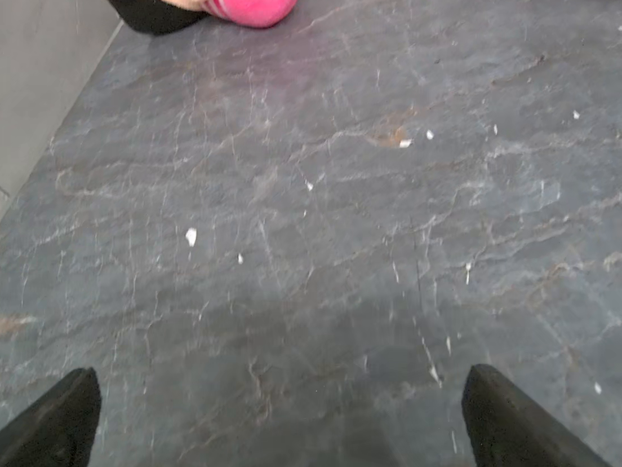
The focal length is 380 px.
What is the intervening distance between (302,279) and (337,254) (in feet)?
0.07

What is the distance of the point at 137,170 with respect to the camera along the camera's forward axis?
0.24 m

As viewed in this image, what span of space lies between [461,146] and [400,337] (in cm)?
10.2

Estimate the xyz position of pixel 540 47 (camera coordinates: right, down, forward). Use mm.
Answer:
(139, -107, 230)

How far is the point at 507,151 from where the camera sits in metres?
0.20

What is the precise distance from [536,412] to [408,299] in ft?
0.29

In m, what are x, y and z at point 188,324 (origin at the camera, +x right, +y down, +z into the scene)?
(-0.059, 0.039, 0.183)

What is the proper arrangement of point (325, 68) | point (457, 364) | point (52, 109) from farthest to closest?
point (52, 109)
point (325, 68)
point (457, 364)

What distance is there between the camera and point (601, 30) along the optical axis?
0.23m

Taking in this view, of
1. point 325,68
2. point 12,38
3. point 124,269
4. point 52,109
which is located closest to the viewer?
point 124,269

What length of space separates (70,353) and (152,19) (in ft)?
0.82

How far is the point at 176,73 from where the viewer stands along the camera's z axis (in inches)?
11.24

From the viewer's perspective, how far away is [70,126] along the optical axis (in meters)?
0.28

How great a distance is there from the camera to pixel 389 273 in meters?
0.18

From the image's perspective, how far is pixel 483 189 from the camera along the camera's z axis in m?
0.19

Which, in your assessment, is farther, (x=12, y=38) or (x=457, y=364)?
(x=12, y=38)

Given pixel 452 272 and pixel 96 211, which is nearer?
pixel 452 272

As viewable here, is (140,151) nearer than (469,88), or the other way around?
(469,88)

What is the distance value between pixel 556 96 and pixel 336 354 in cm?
17.6

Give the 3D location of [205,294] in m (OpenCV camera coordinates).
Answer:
(-0.053, 0.027, 0.189)

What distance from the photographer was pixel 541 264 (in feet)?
0.56

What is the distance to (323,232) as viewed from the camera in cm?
19.5

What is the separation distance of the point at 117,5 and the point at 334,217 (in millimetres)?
254
